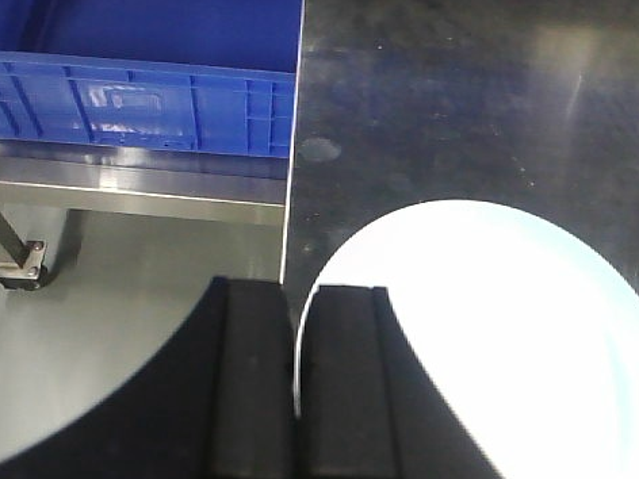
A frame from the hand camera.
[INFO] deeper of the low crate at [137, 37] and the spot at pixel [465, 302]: The low crate at [137, 37]
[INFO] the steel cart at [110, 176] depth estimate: 815 millimeters
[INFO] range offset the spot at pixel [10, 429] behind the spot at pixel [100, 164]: 239 millimeters
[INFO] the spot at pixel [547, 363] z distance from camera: 344 millimeters
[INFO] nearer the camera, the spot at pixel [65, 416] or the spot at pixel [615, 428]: The spot at pixel [615, 428]
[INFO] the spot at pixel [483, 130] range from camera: 414 millimeters
